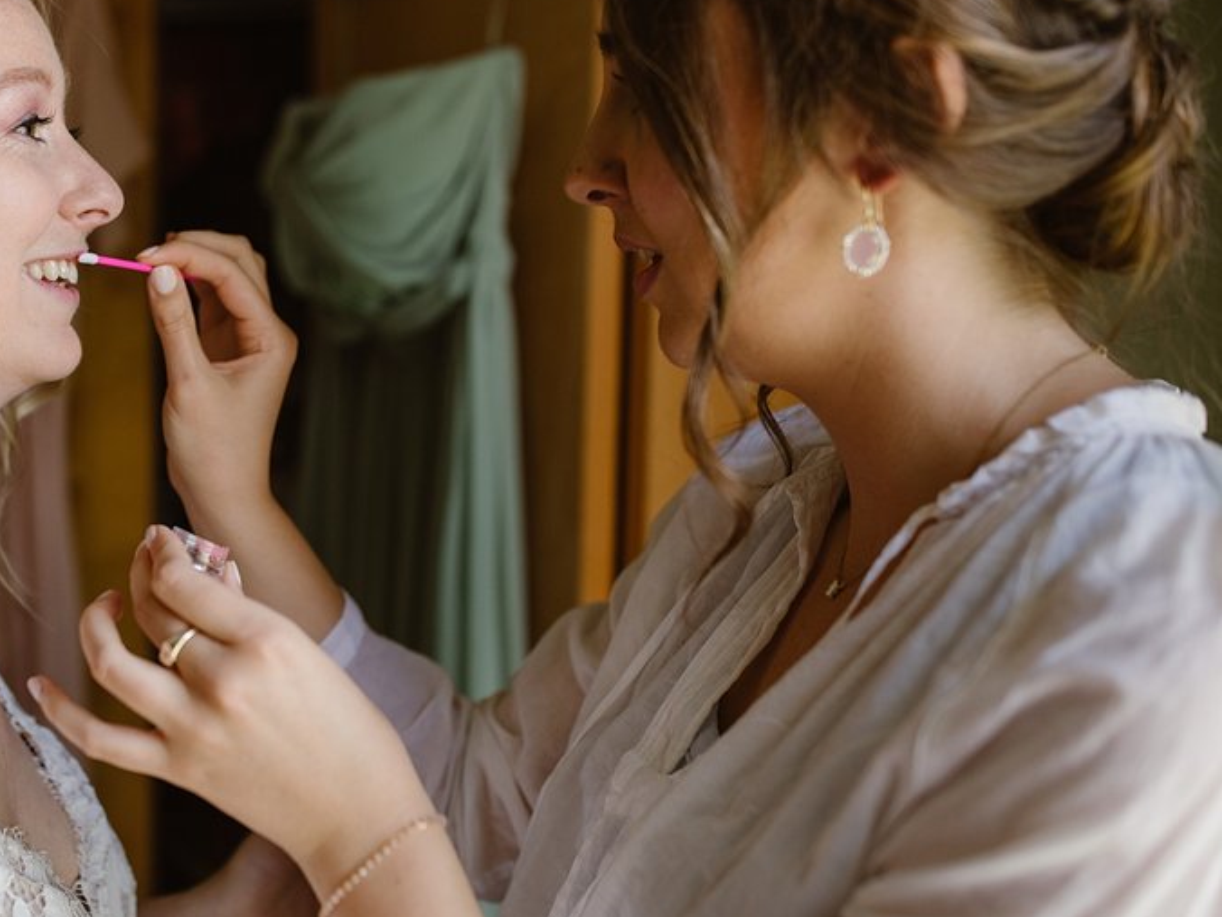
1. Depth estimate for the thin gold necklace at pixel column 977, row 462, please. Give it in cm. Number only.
82.6
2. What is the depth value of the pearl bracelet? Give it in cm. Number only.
76.9
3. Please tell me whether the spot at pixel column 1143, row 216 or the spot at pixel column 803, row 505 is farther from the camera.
spot at pixel column 803, row 505
